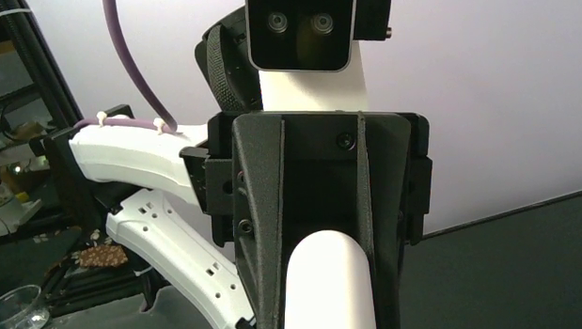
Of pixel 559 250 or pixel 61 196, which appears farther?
pixel 559 250

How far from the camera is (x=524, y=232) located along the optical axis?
645 mm

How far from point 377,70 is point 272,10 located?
21.23 inches

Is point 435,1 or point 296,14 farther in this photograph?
point 435,1

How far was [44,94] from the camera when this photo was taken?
0.645 metres

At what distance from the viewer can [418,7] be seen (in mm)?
625

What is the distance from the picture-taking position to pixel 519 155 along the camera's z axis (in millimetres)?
733

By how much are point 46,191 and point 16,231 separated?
0.596 feet

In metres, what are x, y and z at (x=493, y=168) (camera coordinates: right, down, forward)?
(0.384, 0.009, 0.742)

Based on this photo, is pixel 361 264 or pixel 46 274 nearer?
pixel 361 264

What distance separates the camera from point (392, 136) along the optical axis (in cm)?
16.0

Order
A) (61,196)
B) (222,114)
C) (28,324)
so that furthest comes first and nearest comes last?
1. (28,324)
2. (61,196)
3. (222,114)

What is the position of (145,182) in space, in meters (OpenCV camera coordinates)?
(-0.139, 0.017, 0.406)

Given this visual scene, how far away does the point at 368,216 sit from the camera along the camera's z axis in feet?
0.441

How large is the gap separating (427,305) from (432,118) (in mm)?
314

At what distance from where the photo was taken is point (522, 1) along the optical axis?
0.624m

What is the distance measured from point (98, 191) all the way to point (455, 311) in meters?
0.479

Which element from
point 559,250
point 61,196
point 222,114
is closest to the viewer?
point 222,114

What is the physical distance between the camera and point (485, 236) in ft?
2.187

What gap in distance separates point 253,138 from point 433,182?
25.88 inches

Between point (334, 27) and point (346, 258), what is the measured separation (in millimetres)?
91

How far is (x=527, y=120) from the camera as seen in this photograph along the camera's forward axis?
706 millimetres

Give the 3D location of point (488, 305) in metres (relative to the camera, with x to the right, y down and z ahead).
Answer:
(0.272, 0.194, 0.544)
